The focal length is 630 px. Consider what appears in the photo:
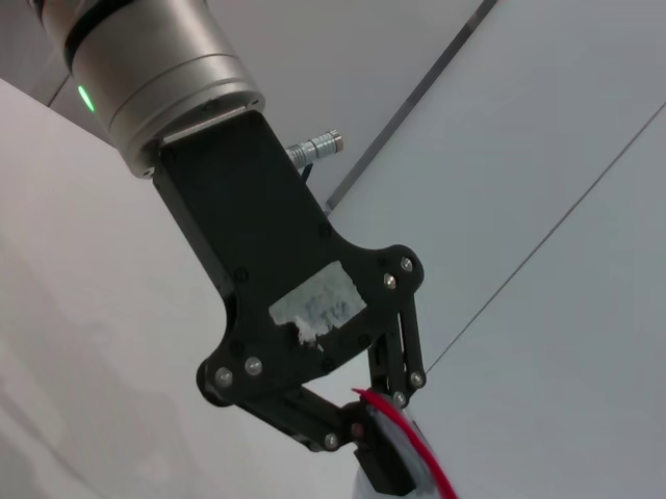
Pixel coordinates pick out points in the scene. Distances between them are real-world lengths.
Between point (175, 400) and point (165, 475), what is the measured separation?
47mm

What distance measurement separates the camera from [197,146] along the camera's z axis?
0.140 meters

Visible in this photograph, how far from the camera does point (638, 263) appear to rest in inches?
17.37

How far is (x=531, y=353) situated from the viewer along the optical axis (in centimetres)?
46.1

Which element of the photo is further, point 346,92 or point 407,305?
point 346,92

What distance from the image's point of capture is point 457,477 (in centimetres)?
45.0

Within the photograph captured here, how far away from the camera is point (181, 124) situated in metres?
0.136

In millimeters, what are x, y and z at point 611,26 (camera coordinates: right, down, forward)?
(250, -207, 586)

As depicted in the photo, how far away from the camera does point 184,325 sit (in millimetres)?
355

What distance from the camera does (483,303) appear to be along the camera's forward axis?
20.27 inches

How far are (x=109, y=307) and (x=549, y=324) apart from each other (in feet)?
1.004

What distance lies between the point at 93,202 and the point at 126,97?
11.65 inches

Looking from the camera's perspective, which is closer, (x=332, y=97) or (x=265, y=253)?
(x=265, y=253)

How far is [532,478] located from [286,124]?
479 millimetres

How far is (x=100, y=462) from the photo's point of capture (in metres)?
0.238

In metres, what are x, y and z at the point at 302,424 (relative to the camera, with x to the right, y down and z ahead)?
(-0.008, 0.036, 0.131)

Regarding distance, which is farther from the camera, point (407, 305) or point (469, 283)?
point (469, 283)
